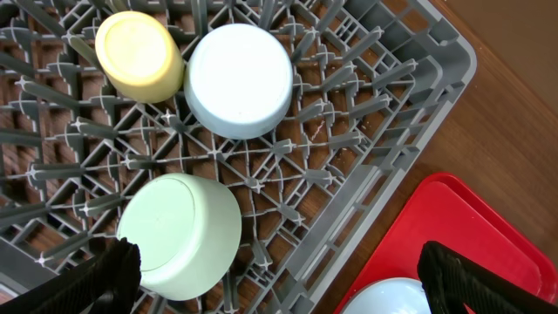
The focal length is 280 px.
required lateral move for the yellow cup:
left
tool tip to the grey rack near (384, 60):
36.9 cm
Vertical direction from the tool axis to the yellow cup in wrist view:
up
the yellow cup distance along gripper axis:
16.3 cm
